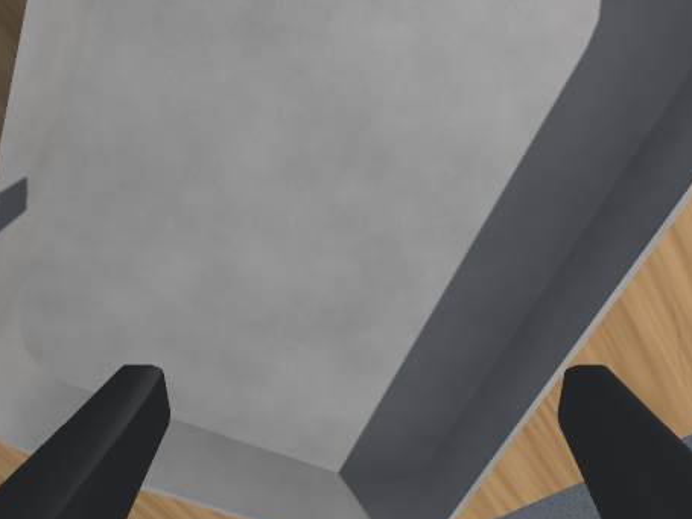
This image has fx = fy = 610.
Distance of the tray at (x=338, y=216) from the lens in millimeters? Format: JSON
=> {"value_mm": 254}
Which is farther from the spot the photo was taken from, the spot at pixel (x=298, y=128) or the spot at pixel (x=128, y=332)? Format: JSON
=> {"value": "spot at pixel (x=128, y=332)"}
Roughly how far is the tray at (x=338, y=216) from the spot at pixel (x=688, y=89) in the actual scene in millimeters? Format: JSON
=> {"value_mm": 140}
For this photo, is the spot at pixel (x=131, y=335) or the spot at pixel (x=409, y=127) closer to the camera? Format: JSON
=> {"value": "spot at pixel (x=409, y=127)"}
